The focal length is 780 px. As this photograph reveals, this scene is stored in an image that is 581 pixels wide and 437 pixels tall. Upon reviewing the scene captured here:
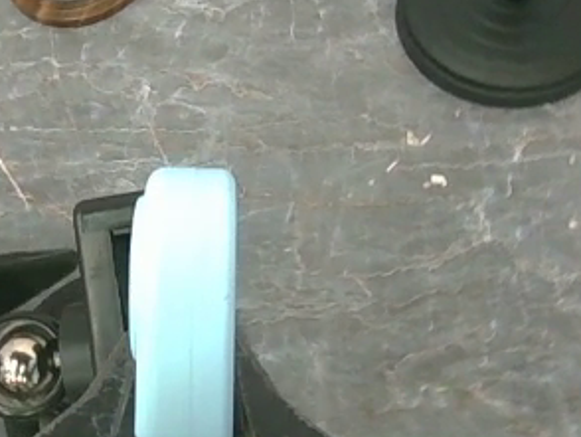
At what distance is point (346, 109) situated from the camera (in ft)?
1.330

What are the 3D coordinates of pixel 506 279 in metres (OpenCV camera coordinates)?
(0.098, 0.028, 0.369)

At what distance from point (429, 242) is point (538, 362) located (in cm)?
7.2

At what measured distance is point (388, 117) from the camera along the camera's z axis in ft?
1.319

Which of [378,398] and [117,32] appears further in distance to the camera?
[117,32]

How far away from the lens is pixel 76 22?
16.99 inches

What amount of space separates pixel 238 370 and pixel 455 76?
0.995 ft

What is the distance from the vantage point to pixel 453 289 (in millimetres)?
369

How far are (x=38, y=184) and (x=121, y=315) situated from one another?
0.809 ft

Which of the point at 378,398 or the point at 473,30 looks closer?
the point at 378,398

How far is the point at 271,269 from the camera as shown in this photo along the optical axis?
1.238 feet

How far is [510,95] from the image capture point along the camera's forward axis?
391 mm

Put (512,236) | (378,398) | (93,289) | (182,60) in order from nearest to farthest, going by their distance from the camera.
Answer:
1. (93,289)
2. (378,398)
3. (512,236)
4. (182,60)

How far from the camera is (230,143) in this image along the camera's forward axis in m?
0.403

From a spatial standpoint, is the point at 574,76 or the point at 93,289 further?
the point at 574,76

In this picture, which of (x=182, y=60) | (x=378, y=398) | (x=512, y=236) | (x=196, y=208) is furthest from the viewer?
(x=182, y=60)

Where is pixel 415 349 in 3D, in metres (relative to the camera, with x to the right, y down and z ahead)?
(0.056, 0.060, 0.360)

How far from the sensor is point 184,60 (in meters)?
0.422

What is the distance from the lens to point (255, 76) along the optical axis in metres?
0.416

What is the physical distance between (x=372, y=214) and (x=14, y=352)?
0.227 metres

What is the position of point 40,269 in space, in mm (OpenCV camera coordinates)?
(-104, 21, 311)

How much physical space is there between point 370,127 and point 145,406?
0.320 metres

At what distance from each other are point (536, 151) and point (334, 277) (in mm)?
116
